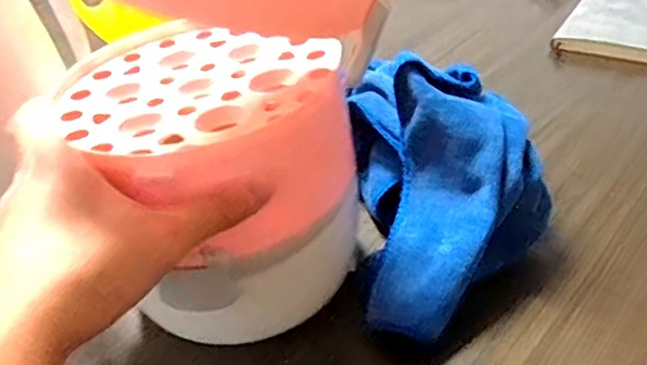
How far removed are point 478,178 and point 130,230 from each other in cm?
22.3

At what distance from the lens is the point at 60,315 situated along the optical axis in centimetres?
24.4

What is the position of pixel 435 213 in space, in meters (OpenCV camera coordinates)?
(0.073, 0.020, 0.419)

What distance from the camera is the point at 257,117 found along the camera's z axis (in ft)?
1.102

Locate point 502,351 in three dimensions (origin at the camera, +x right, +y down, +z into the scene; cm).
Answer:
(10.7, 10.1, 38.5)

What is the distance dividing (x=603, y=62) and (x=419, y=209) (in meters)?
0.350

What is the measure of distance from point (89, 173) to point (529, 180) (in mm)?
268

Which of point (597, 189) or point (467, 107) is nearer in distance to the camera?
point (467, 107)

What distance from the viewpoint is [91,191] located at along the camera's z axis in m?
0.291

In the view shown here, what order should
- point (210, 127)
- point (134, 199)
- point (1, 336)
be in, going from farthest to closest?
point (210, 127) > point (134, 199) > point (1, 336)

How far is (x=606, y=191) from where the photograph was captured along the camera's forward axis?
0.487 metres

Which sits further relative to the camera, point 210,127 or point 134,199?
point 210,127

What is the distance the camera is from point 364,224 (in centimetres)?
48.7

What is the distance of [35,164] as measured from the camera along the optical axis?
11.57 inches

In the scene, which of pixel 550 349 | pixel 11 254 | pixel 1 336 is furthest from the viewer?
pixel 550 349

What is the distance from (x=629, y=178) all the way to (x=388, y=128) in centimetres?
19.3

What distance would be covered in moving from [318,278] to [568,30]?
17.18 inches

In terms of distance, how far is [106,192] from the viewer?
299 millimetres

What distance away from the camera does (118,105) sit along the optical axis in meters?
0.370

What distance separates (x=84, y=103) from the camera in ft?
1.238

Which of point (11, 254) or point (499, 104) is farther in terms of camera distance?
point (499, 104)

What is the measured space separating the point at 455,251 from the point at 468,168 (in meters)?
0.054

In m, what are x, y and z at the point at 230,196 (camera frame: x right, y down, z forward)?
(-0.044, 0.006, 0.307)
